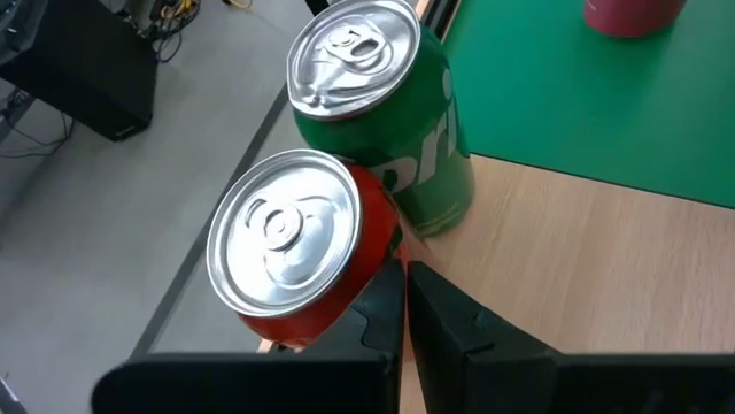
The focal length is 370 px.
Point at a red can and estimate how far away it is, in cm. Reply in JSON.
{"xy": [293, 246], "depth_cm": 10.4}
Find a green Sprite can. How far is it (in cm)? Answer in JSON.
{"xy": [385, 109], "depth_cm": 12.1}
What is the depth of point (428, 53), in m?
0.125
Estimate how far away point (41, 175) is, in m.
2.126
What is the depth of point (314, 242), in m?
0.103
